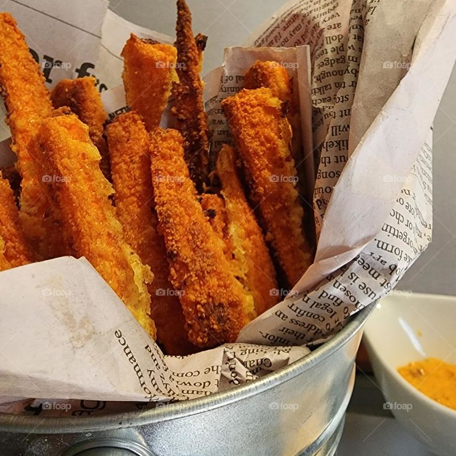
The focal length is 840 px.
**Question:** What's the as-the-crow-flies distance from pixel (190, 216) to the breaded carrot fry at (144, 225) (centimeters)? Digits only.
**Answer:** 1.6

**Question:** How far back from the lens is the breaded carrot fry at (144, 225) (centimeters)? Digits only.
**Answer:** 24.6

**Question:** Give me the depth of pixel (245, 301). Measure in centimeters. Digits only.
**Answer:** 23.6

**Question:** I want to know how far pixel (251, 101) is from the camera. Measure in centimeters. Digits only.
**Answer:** 24.9

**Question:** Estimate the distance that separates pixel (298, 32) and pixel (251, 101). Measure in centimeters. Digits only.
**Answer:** 3.9

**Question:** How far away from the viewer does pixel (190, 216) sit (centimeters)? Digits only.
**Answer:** 24.0

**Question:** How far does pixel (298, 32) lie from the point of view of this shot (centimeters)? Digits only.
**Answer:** 27.3

